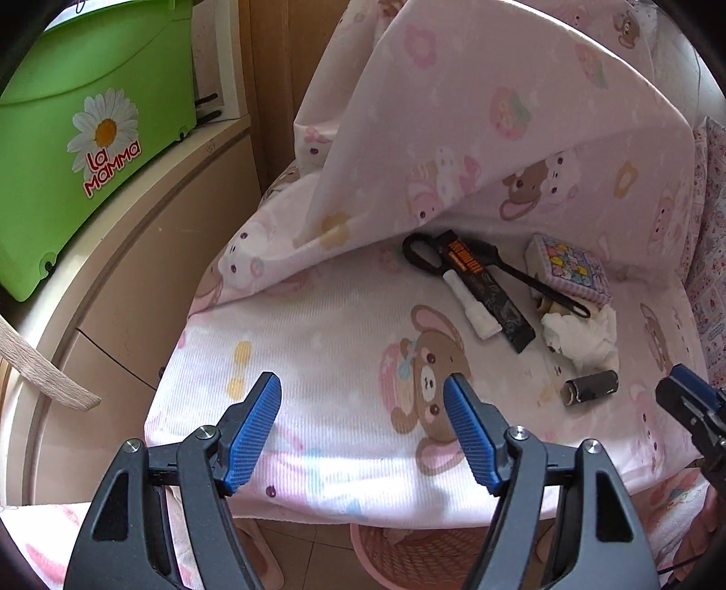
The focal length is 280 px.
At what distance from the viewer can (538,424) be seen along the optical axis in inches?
4.97

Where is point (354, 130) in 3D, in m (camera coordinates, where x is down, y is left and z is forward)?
(-0.097, 0.004, 0.135)

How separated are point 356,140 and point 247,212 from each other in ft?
1.37

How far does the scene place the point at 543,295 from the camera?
0.16 m

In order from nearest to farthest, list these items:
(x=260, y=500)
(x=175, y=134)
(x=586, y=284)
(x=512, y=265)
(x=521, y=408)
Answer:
(x=260, y=500), (x=521, y=408), (x=586, y=284), (x=512, y=265), (x=175, y=134)

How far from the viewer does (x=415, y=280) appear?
0.611 feet

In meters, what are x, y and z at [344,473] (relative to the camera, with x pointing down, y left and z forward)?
(0.080, 0.008, 0.114)

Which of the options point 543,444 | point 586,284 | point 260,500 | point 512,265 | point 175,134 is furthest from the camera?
point 175,134

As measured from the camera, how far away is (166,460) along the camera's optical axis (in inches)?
2.37

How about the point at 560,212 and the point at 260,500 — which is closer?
the point at 260,500

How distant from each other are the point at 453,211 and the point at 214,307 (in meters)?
0.18

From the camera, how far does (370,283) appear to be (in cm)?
18.3

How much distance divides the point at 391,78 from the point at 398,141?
4.0 centimetres

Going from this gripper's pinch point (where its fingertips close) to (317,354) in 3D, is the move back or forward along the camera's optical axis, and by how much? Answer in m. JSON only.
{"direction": "forward", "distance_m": 0.021}

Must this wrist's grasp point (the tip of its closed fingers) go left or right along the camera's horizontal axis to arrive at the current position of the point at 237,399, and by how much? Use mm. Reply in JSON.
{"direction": "left", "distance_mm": 66}

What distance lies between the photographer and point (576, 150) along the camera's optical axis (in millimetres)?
134

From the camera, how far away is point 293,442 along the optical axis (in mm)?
121

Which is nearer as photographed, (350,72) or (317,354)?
(317,354)

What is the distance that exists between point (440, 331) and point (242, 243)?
135 millimetres

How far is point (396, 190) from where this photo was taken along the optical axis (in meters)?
0.17

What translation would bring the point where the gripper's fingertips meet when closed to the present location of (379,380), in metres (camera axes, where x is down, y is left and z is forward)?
(0.006, -0.010, 0.013)

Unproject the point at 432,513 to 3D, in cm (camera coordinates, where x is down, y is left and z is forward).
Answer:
(10.0, -3.4, 10.1)

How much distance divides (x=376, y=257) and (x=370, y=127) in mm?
90

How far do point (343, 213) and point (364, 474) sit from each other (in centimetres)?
14.3

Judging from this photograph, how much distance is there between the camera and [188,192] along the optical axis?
1.011 feet

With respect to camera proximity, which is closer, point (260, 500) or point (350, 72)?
point (260, 500)

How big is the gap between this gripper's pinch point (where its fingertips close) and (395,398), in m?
0.02
